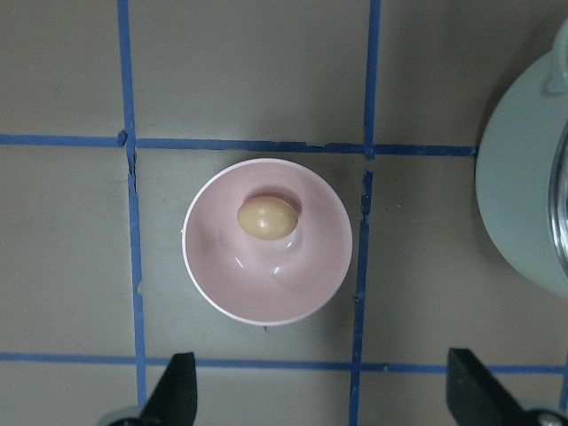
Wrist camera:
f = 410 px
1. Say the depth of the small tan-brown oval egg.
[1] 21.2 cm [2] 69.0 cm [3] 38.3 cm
[3] 38.3 cm
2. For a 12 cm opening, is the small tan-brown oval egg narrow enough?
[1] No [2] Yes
[2] Yes
